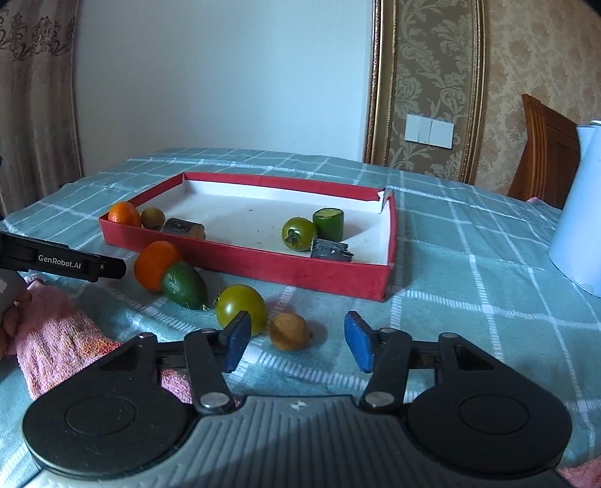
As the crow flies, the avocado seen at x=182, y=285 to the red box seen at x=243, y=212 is 0.18 m.
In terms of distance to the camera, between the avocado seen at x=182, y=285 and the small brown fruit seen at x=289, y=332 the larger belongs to the avocado.
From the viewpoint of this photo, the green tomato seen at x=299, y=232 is 0.26 m away.
